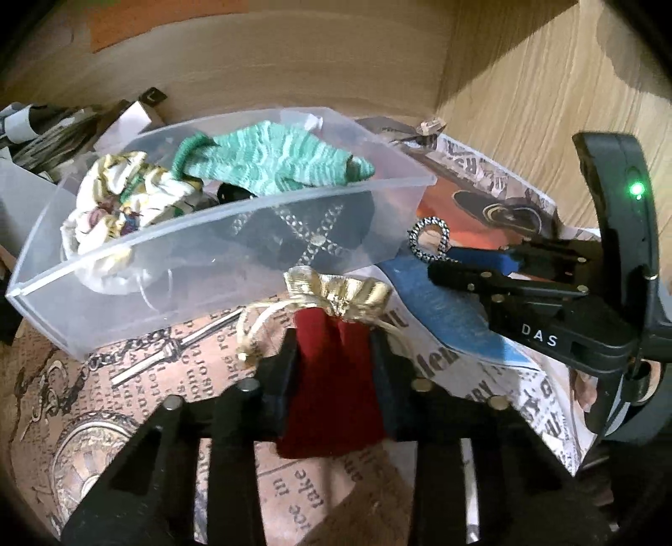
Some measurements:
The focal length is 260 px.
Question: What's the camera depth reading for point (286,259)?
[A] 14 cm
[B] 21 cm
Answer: A

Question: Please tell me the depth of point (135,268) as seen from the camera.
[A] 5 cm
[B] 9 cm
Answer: B

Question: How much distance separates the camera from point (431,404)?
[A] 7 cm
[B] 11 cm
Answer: A

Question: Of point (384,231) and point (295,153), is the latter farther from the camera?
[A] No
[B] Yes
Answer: A

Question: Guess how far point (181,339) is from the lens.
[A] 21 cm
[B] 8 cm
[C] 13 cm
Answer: C

